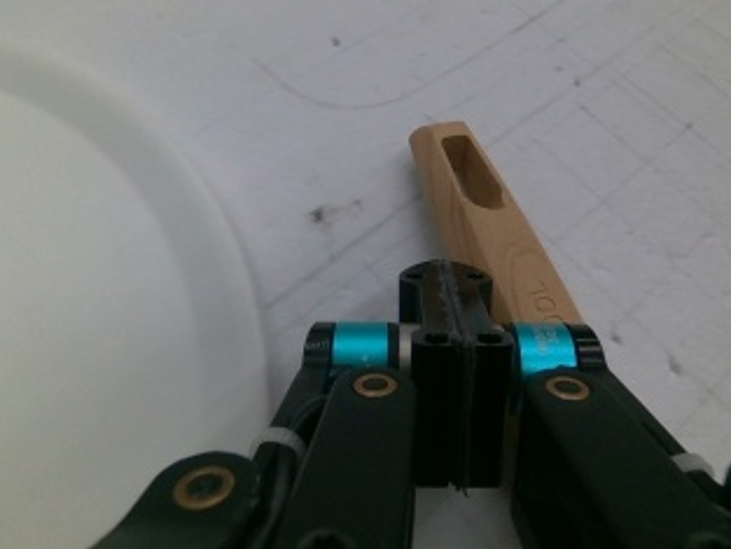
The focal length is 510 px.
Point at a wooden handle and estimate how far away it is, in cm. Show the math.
Position in the image: (486, 232)
Edges: (449, 255), (521, 212)
Apparent size = √((521 − 449)² + (255 − 212)²) = 84 px
Actual size ≈ 1.6 cm
Depth = focal length × actual size ÷ apparent size = 510 × 1.6 ÷ 84 = 9.7 cm
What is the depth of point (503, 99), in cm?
14.1
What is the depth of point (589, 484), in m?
0.053
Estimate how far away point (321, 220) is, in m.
0.122
